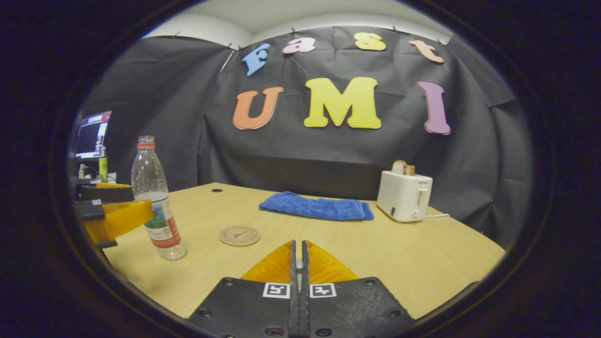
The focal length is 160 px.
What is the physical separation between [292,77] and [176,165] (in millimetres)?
915

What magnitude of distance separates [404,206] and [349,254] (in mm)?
270

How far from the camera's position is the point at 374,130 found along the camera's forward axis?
62.4 cm

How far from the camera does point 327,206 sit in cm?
53.8

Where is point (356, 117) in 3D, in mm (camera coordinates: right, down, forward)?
(250, -266, 648)

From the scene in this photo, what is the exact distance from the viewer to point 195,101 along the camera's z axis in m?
0.78

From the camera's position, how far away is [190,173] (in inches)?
33.37

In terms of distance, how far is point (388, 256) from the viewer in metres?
0.24

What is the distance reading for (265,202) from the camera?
53.8 cm

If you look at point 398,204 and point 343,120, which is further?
point 343,120

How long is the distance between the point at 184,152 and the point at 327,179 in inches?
34.28

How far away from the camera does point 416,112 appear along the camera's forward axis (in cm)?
52.4

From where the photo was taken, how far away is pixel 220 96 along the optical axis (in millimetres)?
872

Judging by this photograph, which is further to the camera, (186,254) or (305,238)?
(305,238)

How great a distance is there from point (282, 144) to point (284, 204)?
1.199 feet

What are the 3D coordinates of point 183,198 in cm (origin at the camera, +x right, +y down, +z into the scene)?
(-50.1, 12.9, 53.7)

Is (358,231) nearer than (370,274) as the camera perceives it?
No

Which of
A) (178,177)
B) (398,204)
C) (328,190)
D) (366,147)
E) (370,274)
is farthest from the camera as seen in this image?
(178,177)

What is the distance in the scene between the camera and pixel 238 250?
253 mm

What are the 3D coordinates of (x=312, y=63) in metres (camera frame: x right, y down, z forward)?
(0.071, -0.668, 0.706)

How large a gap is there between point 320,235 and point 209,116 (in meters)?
1.01

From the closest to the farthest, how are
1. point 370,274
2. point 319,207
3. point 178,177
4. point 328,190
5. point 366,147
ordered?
point 370,274, point 319,207, point 366,147, point 328,190, point 178,177

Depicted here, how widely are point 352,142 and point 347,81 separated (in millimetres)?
352
